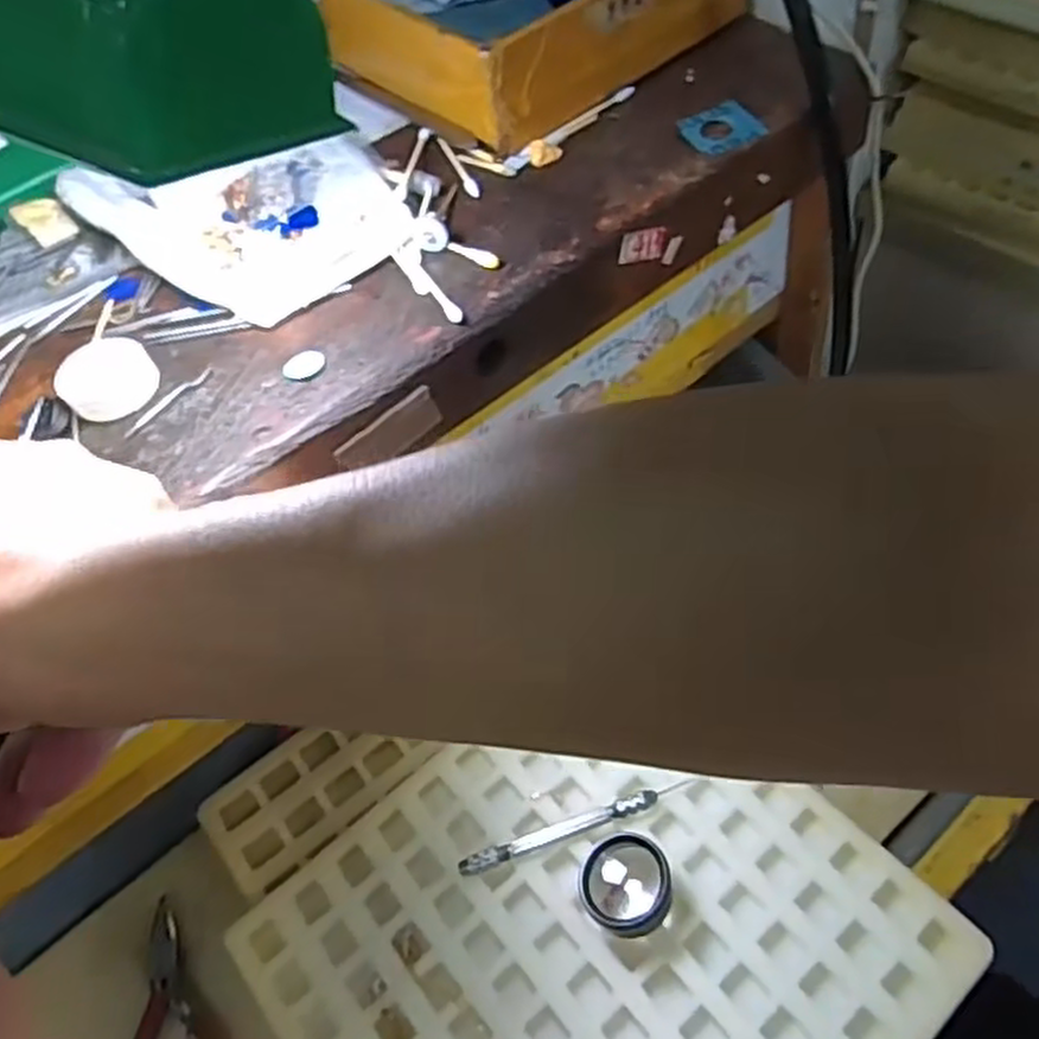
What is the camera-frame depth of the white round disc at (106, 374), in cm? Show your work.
Edges: (53, 380), (160, 380)
Physical size parallel to the image plane ≈ 4.1 cm
Apparent size = 160 − 53 = 107 px
Focal length ≈ 840 px
Distance = focal length × physical size ÷ apparent size = 840 × 4.1 ÷ 107 = 32.2 cm
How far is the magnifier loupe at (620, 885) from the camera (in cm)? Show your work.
Edges: (626, 832), (626, 938)
Physical size parallel to the image plane ≈ 5.0 cm
Apparent size = 938 − 832 = 106 px
Distance = focal length × physical size ÷ apparent size = 840 × 5.0 ÷ 106 = 39.6 cm
